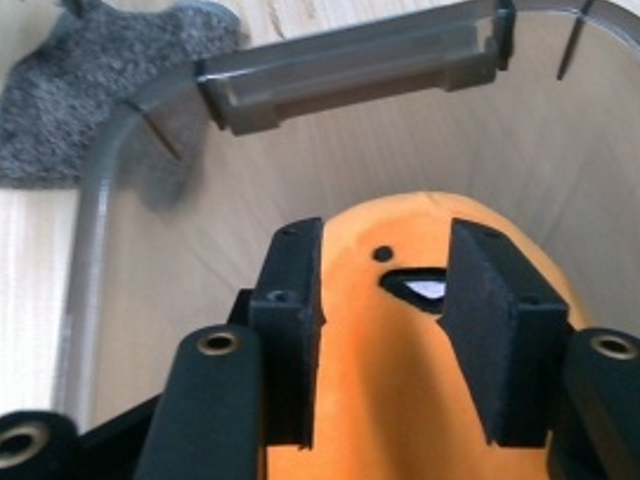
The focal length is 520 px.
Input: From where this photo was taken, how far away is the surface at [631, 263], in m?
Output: 0.236m, roughly.
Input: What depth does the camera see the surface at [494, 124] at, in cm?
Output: The depth is 28.1cm.
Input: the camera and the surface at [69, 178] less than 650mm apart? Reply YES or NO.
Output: YES
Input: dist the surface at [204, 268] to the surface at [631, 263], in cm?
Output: Around 21.1cm.
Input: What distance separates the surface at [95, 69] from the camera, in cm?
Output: The depth is 30.4cm.
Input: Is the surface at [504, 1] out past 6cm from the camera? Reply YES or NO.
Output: YES
